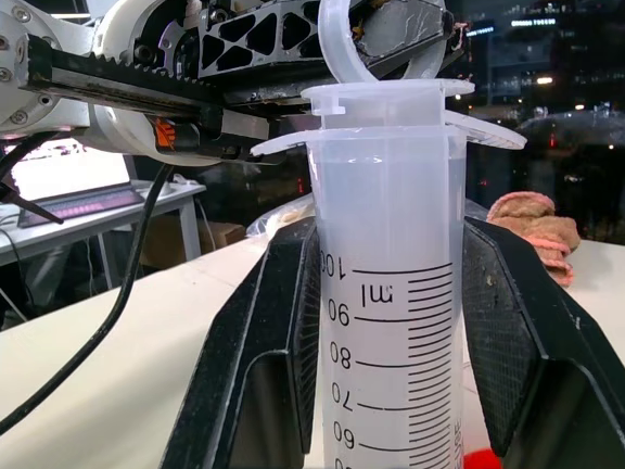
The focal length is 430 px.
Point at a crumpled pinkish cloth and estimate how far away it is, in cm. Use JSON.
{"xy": [536, 224], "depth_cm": 56.9}
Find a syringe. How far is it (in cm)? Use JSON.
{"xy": [384, 316], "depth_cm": 8.7}
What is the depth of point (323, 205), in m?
0.09
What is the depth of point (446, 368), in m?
0.09
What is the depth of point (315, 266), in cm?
8.4
